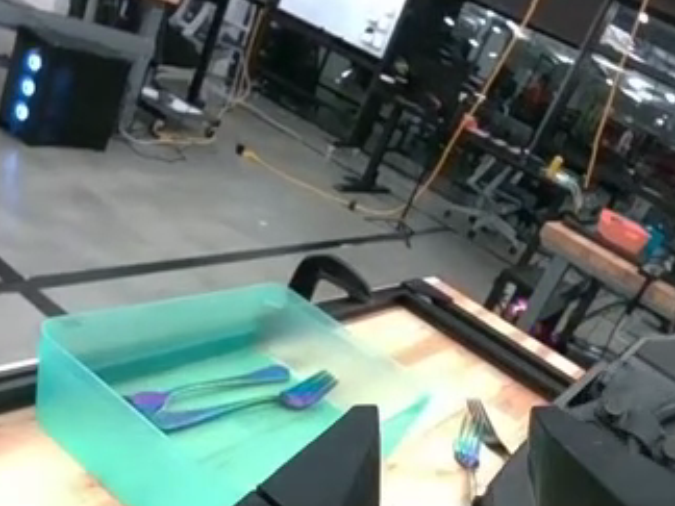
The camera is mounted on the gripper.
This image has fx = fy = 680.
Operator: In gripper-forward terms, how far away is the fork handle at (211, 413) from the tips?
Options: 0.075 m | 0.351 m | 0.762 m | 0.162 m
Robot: 0.351 m
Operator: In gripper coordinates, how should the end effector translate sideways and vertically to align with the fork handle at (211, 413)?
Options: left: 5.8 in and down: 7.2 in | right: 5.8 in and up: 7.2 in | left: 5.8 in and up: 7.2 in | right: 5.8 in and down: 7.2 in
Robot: left: 5.8 in and down: 7.2 in
